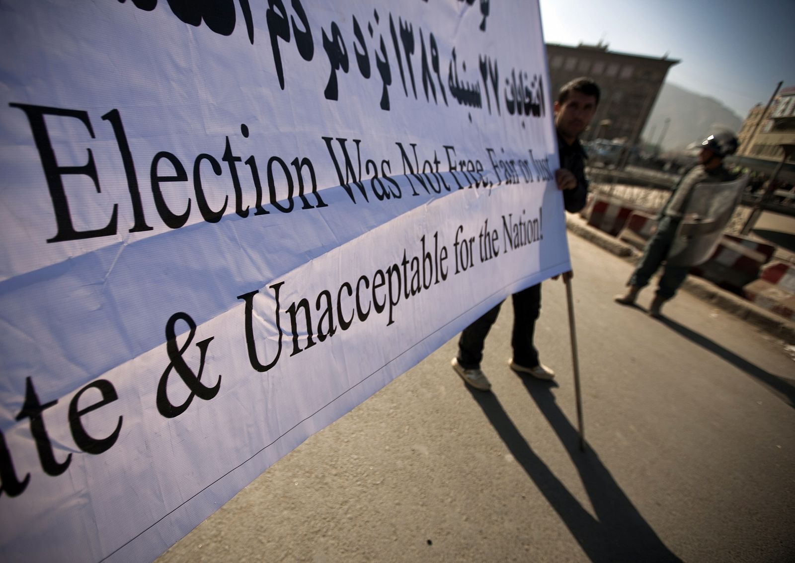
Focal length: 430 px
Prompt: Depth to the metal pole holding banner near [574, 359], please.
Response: Approx. 2.09 metres.

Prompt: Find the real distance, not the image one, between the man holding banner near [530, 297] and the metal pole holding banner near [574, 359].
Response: Approx. 0.39 metres.

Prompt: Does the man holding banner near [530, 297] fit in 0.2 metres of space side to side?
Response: No.

